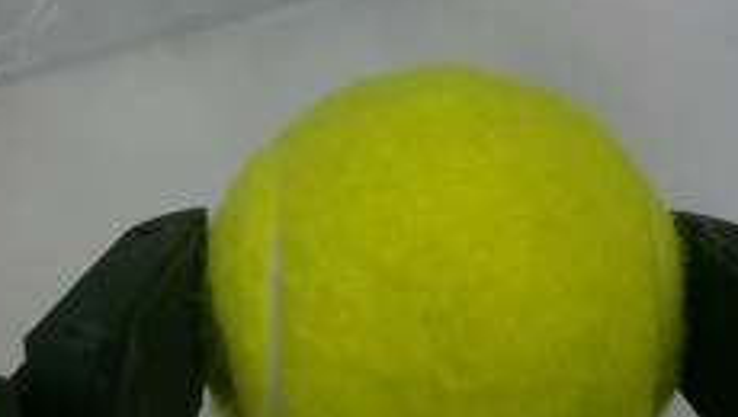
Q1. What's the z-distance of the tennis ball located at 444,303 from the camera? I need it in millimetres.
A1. 71

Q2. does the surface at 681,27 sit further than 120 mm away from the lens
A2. yes

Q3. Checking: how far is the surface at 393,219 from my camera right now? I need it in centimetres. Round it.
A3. 7

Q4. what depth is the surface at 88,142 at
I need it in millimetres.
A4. 207

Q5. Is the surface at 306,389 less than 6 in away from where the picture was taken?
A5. yes

